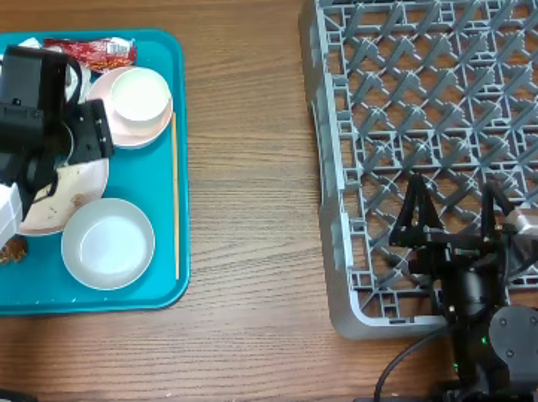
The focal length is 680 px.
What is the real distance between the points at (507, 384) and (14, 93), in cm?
49.9
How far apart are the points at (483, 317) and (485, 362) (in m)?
0.041
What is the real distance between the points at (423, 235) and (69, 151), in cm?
36.7
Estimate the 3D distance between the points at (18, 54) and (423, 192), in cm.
43.0
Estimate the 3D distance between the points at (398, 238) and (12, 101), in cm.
41.5
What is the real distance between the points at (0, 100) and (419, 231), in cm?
42.3
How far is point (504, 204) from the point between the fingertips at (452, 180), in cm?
5.8
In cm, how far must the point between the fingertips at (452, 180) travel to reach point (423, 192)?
5.9
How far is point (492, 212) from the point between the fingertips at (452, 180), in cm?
6.0
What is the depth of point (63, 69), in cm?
63.5
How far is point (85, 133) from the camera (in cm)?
73.2
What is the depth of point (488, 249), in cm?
75.4
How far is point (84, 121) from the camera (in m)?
0.730
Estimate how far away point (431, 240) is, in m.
0.683
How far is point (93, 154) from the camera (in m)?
0.734
